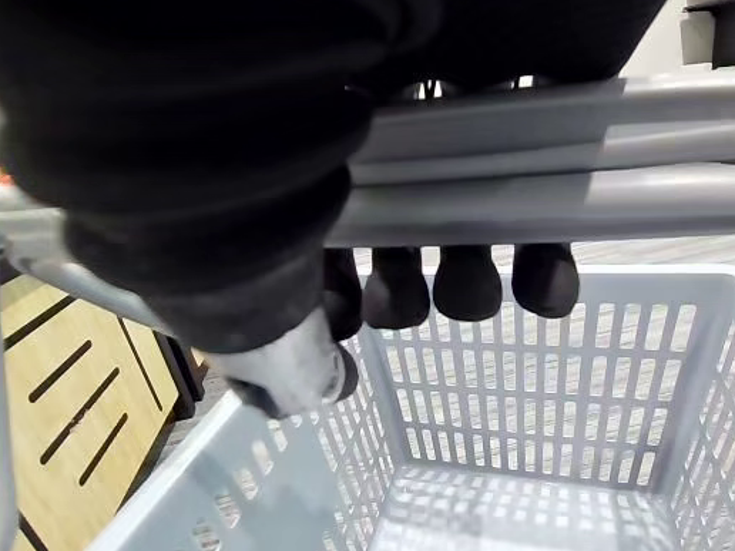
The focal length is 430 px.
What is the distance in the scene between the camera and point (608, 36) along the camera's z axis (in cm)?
6.0

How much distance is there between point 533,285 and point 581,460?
27.9 centimetres

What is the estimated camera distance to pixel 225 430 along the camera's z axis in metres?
0.207

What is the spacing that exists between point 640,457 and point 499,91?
0.328 meters

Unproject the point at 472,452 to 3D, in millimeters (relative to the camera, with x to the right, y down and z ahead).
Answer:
(84, 142, 342)

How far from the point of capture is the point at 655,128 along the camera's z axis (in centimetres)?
6.3

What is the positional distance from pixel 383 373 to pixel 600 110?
296 mm

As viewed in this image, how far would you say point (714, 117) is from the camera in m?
0.061

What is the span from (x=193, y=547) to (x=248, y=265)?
0.179 meters

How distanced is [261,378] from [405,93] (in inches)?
2.06

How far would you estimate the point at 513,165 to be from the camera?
0.224 feet

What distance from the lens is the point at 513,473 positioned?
0.338 m

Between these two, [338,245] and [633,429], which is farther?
[633,429]

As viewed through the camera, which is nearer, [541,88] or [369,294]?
[541,88]

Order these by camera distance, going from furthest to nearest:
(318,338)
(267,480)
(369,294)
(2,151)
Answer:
(267,480) → (369,294) → (318,338) → (2,151)

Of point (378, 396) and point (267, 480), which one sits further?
point (378, 396)

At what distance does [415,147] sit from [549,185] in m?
0.022

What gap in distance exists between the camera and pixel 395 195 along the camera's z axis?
7.6 centimetres

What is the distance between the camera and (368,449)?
1.098 feet

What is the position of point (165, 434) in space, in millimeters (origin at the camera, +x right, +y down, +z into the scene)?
(-508, 404, 1117)

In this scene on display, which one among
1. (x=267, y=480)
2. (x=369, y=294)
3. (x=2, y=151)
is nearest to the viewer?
(x=2, y=151)

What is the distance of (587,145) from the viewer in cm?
6.6

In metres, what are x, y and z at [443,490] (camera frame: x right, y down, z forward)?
(0.061, 0.172, 0.340)
